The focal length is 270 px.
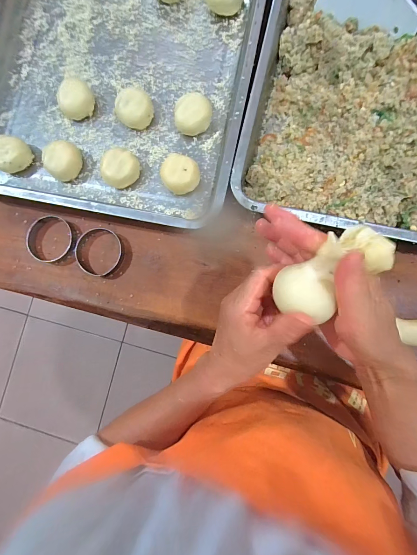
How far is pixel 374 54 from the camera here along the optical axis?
0.299 m

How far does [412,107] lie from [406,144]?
0.041m

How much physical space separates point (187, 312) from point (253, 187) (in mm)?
187

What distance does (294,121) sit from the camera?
0.382 m

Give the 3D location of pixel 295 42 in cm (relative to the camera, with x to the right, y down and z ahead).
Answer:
(11.5, -31.2, 36.4)

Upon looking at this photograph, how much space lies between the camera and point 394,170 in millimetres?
305

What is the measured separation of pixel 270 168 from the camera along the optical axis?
0.367m

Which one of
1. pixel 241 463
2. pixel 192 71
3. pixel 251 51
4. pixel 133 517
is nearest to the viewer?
pixel 133 517

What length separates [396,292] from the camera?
35.1 centimetres

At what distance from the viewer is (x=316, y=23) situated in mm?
351

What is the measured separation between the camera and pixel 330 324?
34.3 cm

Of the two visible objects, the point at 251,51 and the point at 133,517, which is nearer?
the point at 133,517

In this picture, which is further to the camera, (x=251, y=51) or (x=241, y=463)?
(x=251, y=51)

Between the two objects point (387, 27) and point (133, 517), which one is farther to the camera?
point (387, 27)

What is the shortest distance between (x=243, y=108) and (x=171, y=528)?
421mm

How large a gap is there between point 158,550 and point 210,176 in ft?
1.232

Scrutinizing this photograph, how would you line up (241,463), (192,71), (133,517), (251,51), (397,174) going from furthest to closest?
1. (192,71)
2. (251,51)
3. (397,174)
4. (241,463)
5. (133,517)

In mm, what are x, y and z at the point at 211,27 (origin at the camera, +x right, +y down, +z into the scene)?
(4, -375, 412)

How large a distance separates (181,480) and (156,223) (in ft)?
0.929

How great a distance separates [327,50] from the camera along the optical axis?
0.349 m

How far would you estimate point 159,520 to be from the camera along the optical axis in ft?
0.606

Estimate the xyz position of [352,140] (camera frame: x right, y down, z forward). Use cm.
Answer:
(16.6, -15.8, 31.5)

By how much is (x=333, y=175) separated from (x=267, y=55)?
0.605 feet
